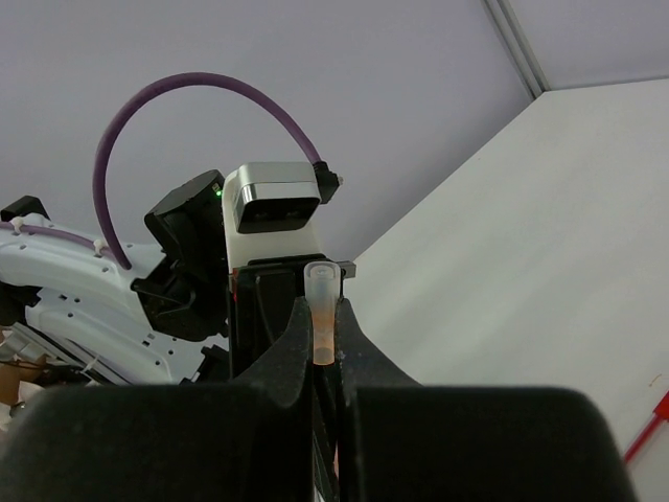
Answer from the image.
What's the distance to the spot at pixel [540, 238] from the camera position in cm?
49.7 centimetres
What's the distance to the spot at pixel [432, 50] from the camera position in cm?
76.4 centimetres
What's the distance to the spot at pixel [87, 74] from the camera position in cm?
64.1 centimetres
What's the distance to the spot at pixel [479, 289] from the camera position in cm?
50.4 centimetres
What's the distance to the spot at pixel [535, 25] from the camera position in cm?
72.9 centimetres
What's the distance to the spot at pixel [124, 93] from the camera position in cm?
66.2 centimetres
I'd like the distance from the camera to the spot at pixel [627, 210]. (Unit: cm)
44.2 centimetres
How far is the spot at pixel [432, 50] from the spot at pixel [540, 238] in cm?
45.6 centimetres
